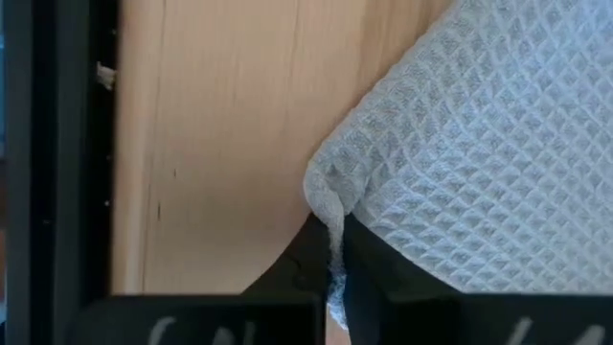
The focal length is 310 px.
Along the viewing direction, how far away is the surface at (x=275, y=174)?
Answer: 3.7 in
Along the viewing direction, how far away is the surface at (x=413, y=209)?
Answer: 4.2 in
Along the viewing direction, how far away is the surface at (x=568, y=197)?
Answer: 4.8 in
